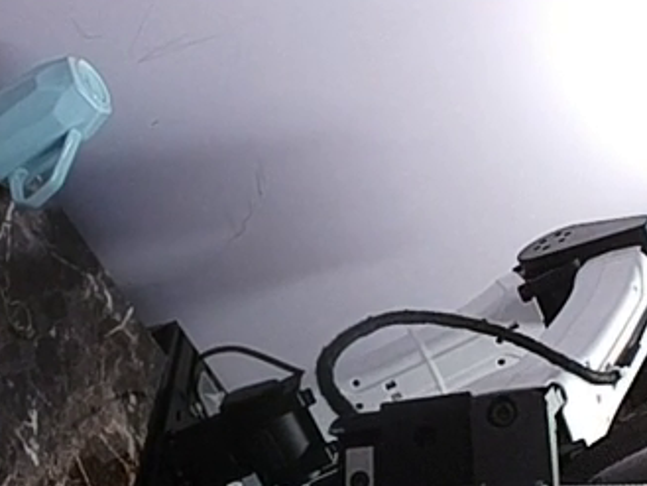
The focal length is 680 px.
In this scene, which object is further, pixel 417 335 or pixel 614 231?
pixel 417 335

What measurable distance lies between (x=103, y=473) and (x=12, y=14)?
46.2 cm

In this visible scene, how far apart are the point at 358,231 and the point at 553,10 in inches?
12.73

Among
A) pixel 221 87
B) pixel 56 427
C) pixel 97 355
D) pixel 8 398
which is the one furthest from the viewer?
pixel 221 87

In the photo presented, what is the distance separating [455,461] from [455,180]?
586 millimetres

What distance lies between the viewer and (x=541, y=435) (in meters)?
0.153

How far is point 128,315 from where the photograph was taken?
649mm

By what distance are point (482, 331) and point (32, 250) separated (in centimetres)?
36.7

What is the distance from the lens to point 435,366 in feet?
1.626

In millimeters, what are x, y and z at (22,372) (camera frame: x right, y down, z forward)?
(-208, 88, 429)

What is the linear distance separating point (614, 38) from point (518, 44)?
0.117 m

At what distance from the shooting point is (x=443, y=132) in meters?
0.709

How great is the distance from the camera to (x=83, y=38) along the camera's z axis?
0.632 metres

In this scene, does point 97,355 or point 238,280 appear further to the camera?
point 238,280

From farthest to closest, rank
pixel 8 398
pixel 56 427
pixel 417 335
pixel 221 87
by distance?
pixel 221 87 > pixel 417 335 > pixel 56 427 > pixel 8 398

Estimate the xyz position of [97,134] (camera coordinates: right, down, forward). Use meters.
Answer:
(-0.232, -0.116, 0.672)

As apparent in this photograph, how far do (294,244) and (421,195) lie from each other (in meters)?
0.151

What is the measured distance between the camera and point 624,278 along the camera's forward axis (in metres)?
0.409

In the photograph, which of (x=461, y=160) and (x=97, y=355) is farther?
(x=461, y=160)

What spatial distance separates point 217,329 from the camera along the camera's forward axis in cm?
77.8

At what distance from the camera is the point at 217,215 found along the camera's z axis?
28.42 inches

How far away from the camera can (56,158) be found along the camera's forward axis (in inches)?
20.04

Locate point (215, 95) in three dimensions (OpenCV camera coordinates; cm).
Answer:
(-10.6, -15.1, 67.0)
